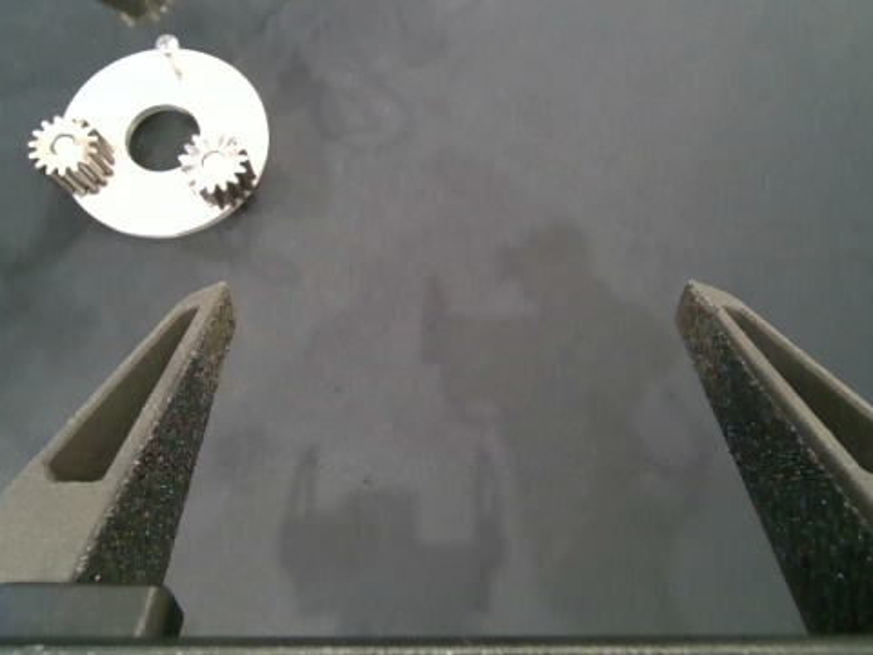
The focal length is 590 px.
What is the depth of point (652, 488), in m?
0.36
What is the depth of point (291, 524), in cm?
34.7
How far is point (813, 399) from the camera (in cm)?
9.2
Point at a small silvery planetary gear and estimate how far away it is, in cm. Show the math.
Pixel: (71, 153)
Opposite edges: (54, 178), (91, 127)
Size in the image = √((91 − 54)² + (178 − 127)²) = 63 px
Real size ≈ 4.0 cm
Depth = focal length × real size / size in the image = 590 × 4.0 / 63 = 37.5 cm
